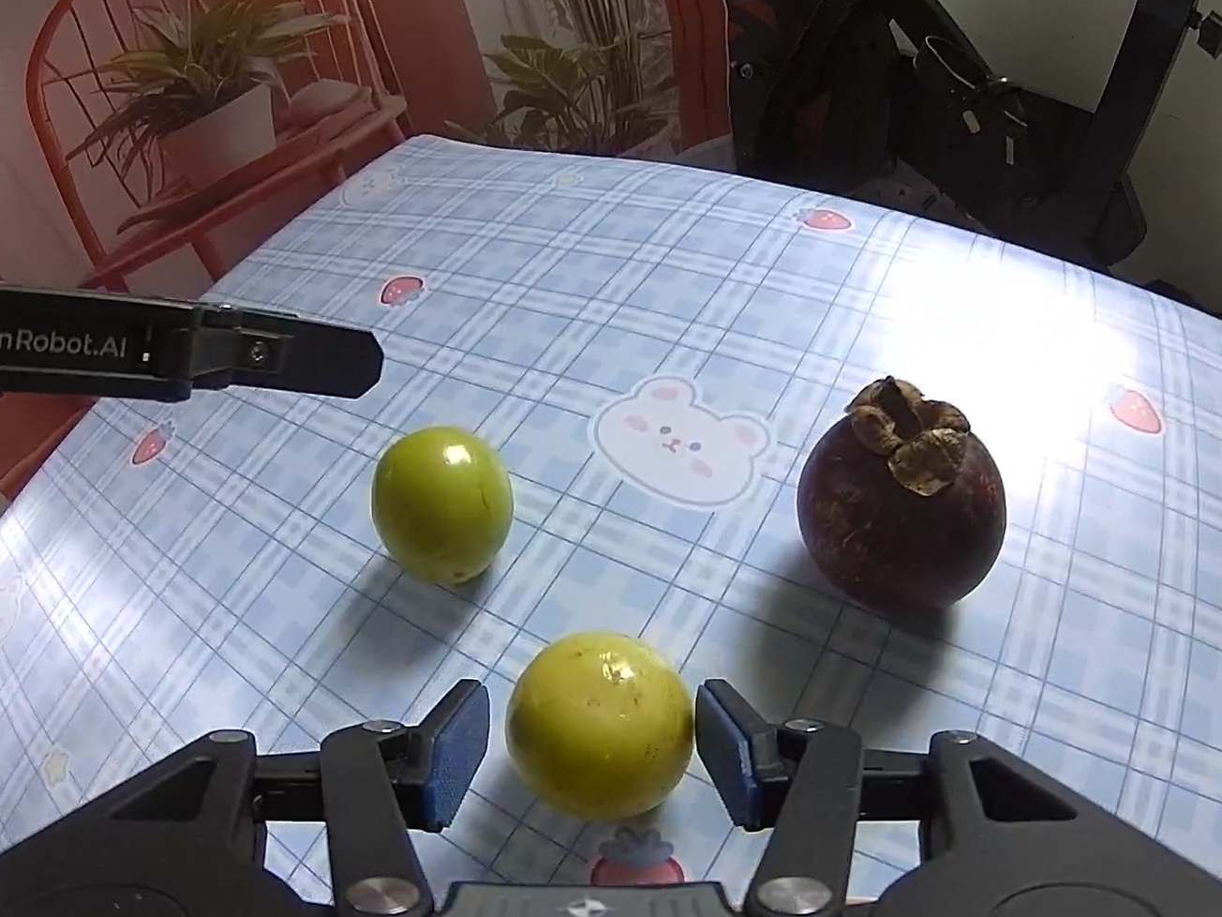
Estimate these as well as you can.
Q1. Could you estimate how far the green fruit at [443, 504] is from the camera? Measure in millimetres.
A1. 204 mm

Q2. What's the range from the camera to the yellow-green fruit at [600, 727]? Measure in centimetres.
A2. 15.2 cm

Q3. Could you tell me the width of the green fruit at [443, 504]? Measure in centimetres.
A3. 4.5 cm

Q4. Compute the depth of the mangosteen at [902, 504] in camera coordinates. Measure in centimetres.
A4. 16.0 cm

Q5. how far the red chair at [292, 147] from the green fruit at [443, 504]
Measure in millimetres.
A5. 740 mm

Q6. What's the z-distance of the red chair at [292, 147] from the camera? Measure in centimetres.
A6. 70.6 cm

